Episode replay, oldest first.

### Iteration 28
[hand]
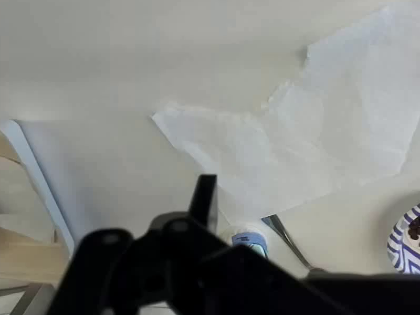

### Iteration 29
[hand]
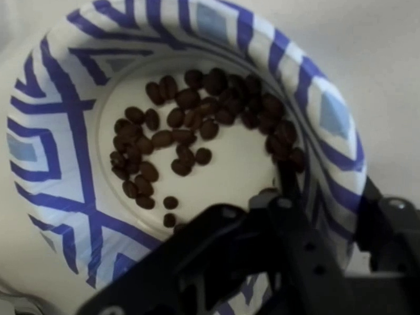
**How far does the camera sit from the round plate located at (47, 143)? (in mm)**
169 millimeters

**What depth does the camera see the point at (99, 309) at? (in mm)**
85 millimeters

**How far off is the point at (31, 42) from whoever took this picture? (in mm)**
183 millimeters

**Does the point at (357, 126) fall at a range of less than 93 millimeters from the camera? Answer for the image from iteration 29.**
No

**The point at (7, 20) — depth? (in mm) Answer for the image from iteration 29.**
181 millimeters

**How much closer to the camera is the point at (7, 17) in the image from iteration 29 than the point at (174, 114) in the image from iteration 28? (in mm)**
229 millimeters

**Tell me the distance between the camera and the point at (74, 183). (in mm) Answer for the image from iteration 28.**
489 millimeters

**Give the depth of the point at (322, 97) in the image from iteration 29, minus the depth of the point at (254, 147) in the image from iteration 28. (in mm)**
-296 millimeters

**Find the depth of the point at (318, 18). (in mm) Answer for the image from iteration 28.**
330 millimeters

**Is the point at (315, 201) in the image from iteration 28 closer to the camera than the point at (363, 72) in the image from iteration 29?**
No

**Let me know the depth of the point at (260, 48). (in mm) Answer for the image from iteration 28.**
354 millimeters

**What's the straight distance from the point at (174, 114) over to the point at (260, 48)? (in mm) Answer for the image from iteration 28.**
115 millimeters

